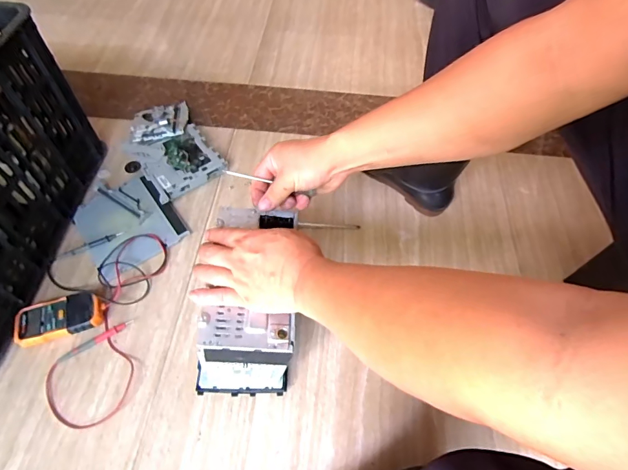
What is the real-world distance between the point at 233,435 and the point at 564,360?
0.499 metres

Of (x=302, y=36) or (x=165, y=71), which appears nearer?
(x=165, y=71)

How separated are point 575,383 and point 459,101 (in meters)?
0.286

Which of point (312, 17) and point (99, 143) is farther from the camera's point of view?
point (312, 17)

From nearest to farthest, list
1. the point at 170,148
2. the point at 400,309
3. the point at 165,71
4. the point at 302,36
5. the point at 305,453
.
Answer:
the point at 400,309 < the point at 305,453 < the point at 170,148 < the point at 165,71 < the point at 302,36

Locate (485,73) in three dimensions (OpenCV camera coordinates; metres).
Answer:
(0.151, -0.142, 0.342)

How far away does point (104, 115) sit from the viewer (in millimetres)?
871

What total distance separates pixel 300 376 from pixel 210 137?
535mm

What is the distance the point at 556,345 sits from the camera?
15.3 cm

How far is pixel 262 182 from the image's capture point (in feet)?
1.623

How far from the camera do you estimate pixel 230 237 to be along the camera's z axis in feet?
1.384

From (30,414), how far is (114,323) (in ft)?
0.513

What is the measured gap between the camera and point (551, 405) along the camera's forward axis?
145 mm

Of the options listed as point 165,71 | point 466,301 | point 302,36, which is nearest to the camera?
point 466,301

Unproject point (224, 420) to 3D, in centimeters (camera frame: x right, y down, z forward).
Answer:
(-12.6, 26.1, 54.7)

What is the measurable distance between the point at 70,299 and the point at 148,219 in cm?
18.1

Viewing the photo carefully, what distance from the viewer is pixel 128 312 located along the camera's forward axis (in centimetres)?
62.7

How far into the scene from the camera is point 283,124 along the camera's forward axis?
2.838ft

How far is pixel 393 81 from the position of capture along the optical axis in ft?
3.089

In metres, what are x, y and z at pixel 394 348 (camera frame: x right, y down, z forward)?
(0.045, 0.064, 0.218)

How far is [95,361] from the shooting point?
59.0cm

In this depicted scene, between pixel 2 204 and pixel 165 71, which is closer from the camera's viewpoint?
pixel 2 204

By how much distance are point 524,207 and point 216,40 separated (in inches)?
34.21
